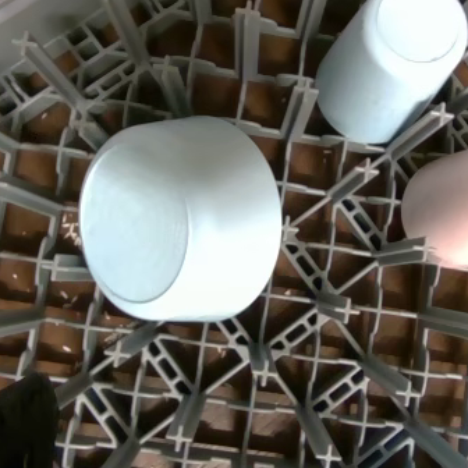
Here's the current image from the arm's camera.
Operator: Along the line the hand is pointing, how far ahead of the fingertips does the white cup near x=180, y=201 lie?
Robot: 12.3 centimeters
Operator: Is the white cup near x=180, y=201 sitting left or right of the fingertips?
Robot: left
